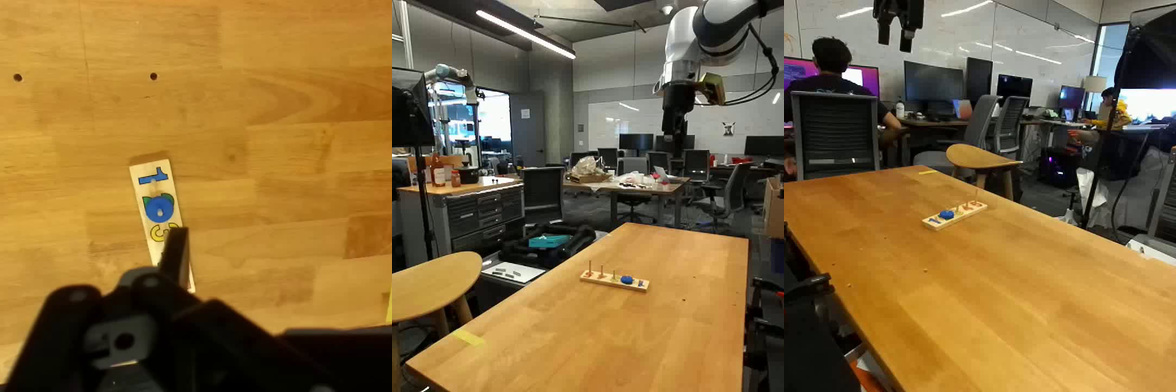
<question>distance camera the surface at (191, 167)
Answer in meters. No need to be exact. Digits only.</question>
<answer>0.55</answer>
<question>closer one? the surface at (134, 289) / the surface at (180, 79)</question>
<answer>surface at (134, 289)</answer>
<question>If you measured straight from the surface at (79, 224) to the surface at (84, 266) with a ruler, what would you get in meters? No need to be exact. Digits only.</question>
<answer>0.07</answer>
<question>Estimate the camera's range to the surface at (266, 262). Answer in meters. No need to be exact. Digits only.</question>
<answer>0.62</answer>
